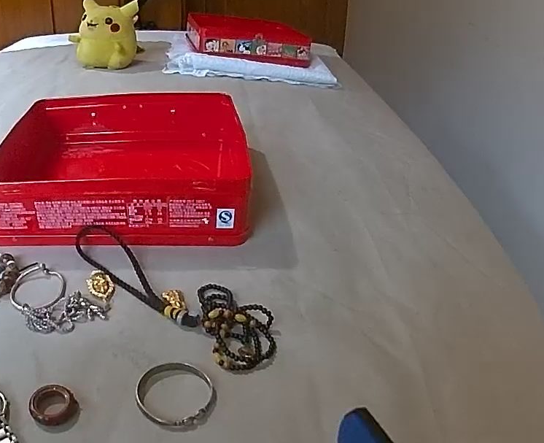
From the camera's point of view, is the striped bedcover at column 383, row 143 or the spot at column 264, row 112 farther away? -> I don't see the striped bedcover anywhere in the frame.
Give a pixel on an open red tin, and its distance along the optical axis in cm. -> column 117, row 214, 36.4 centimeters
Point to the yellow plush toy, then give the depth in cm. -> column 107, row 39, 80.8 centimeters
